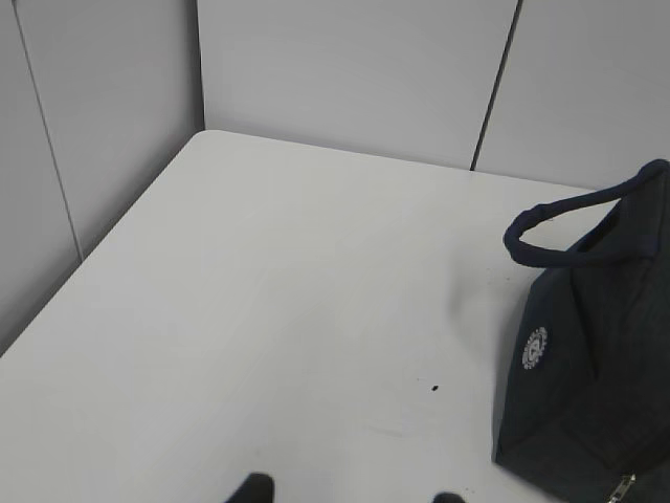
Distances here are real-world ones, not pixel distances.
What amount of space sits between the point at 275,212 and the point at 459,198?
0.794ft

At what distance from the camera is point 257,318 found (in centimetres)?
50.8

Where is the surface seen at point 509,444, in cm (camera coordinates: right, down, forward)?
(13.6, 16.4, 41.0)

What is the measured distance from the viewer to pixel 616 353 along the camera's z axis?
327 millimetres

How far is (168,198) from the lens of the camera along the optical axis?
0.63 meters

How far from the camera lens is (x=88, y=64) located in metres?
0.53

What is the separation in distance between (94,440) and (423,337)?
300 millimetres

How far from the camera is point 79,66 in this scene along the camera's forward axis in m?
0.51

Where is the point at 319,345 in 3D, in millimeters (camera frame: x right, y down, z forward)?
(-17, 104, 492)

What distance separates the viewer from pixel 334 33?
0.68m

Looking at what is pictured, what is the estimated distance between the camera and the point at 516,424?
41.5 cm

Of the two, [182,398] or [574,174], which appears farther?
[574,174]

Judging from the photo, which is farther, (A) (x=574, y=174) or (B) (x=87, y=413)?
(A) (x=574, y=174)

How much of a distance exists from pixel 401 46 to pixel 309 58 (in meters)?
0.13

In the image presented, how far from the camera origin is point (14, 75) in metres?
0.44

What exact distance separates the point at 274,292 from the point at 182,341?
10.3 centimetres

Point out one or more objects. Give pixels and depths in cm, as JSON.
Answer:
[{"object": "side wall", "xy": [63, 157], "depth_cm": 52.2}]
